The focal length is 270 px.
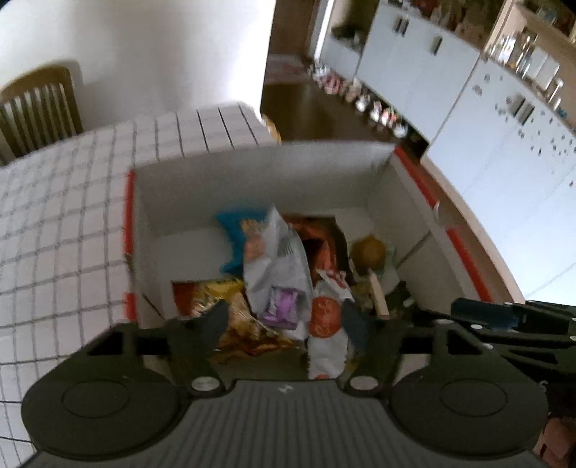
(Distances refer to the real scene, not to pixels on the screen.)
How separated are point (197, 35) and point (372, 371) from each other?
1101 millimetres

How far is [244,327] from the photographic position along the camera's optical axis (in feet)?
0.599

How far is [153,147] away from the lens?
0.359 metres

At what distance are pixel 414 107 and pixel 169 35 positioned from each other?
160.3 cm

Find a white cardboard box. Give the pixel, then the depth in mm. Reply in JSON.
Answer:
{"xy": [252, 179], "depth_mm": 259}

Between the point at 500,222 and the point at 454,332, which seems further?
the point at 500,222

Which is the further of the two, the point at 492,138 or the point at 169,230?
the point at 492,138

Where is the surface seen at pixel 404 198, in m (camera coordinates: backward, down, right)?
(-0.283, -0.048, 0.134)

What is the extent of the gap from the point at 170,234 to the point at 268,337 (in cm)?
17.1

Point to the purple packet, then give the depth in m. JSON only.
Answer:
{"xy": [282, 305], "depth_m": 0.203}

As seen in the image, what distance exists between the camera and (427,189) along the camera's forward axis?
0.251 meters

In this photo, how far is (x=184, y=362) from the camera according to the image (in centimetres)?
6.9

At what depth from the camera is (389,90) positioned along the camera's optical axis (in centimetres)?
171.8

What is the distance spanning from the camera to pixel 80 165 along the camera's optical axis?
0.319 meters

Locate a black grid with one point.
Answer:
(53, 215)

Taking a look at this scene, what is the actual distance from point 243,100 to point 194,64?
305 mm

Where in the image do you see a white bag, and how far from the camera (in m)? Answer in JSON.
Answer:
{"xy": [277, 259], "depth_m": 0.224}

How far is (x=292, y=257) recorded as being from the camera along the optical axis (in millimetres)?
230

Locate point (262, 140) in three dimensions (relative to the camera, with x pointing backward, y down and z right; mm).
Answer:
(-402, -156, -37)

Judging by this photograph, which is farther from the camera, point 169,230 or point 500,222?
point 500,222

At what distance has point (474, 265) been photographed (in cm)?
20.5
